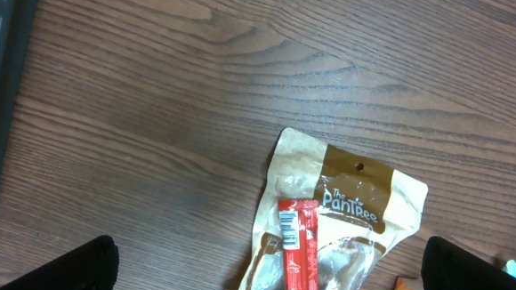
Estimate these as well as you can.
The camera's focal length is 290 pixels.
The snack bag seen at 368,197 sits 18.6 centimeters from the gripper's fingertips.
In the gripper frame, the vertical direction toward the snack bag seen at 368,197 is down.
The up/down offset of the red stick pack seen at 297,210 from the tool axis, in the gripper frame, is 8.0 centimeters down.
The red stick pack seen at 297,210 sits 15.2 centimeters from the gripper's fingertips.
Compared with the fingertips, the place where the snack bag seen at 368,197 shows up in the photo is higher.
